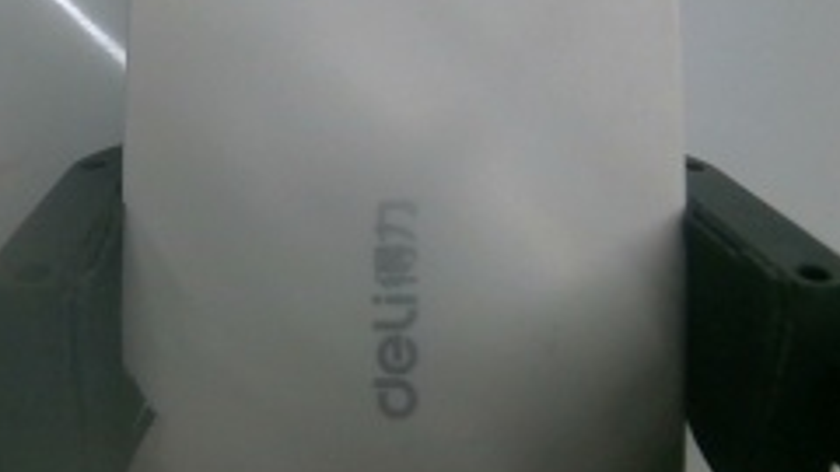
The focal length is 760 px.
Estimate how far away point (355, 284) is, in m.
0.07
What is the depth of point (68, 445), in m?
0.07
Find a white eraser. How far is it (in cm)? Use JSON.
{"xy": [404, 190], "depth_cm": 7.4}
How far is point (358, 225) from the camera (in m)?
0.07
